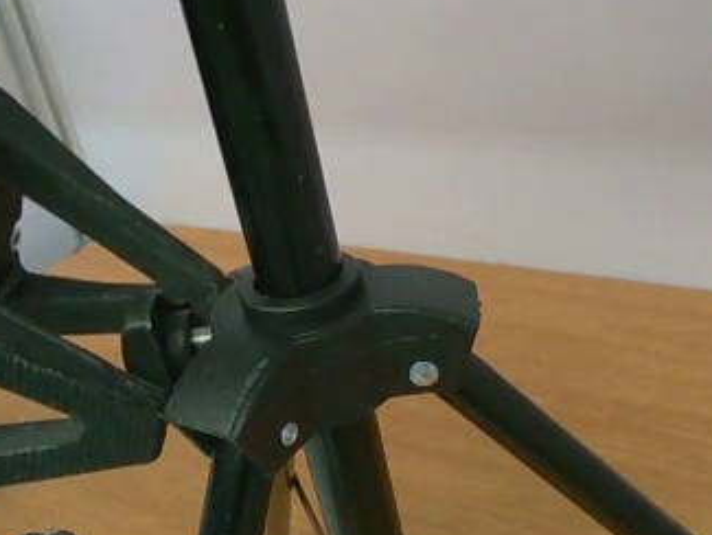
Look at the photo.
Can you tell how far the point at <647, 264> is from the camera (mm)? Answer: 661 millimeters
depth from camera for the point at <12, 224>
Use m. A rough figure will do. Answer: 0.23 meters
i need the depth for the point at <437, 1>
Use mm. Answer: 652 millimeters
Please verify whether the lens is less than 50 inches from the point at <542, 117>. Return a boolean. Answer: true
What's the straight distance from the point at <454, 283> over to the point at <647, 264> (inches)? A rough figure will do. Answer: 20 inches
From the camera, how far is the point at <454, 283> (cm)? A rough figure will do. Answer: 18 centimeters
